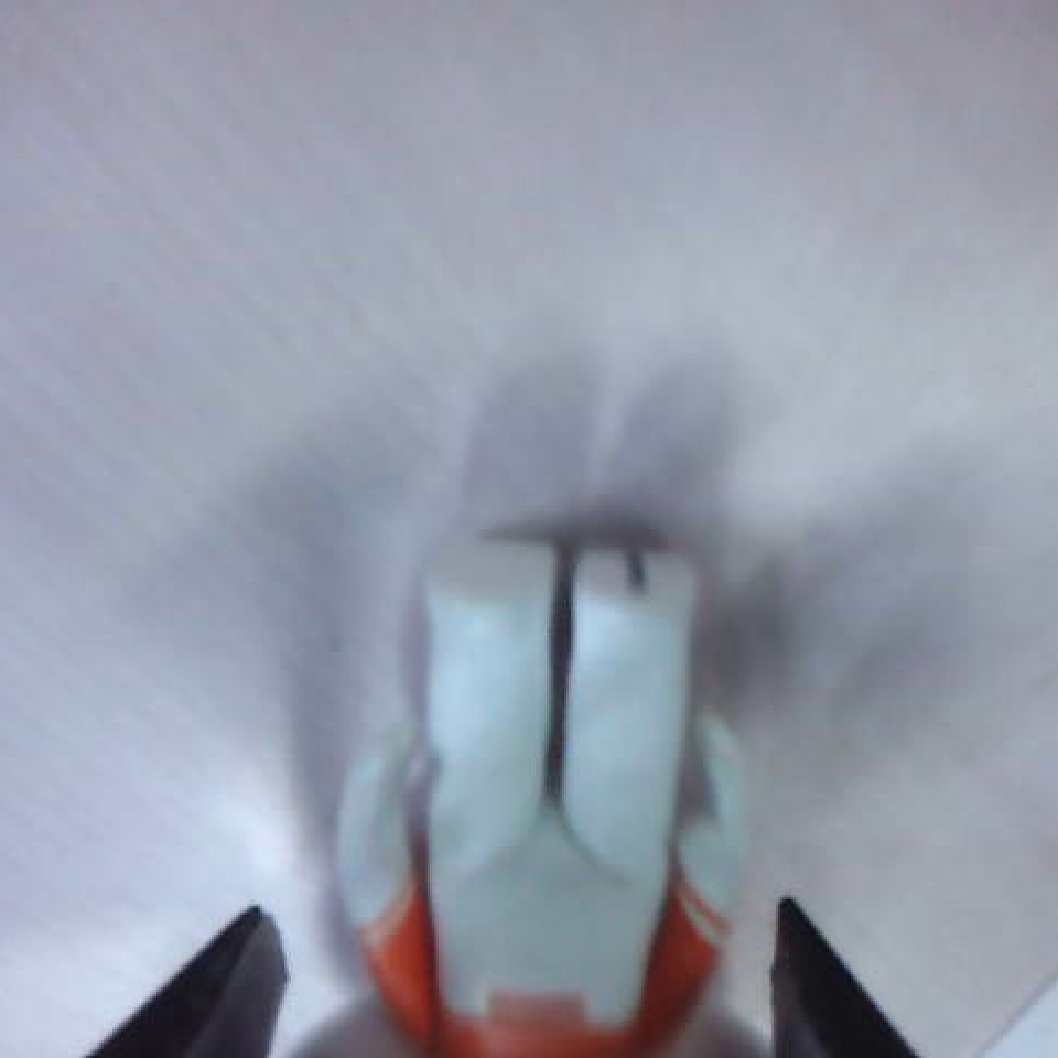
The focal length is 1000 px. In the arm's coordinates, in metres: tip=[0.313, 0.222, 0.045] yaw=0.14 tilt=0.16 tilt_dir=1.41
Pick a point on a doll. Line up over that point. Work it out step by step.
Doll: pixel (560, 750)
Spot straight below the gripper: (533, 915)
Error right in the picture ≈ 0.002 m
Error up in the picture ≈ 0.016 m
Picture right, in the arm's axes = (cos(yaw), sin(yaw)) = (cos(0.14), sin(0.14)) = (0.990, 0.140)
Picture up, in the arm's axes = (-sin(yaw), cos(yaw)) = (-0.140, 0.990)
Move = error right × picture right + error up × picture up = 0.002 × (0.990, 0.140) + 0.016 × (-0.140, 0.990) = (0.000, 0.016) m
Target = tip + move = (0.313, 0.222) + (0.000, 0.016) = (0.313, 0.238) m
Distance to move = √(0.000² + 0.016²) = 0.016 m
Already lined up (within 0.02 m)? 0.016 < 0.02, so yes
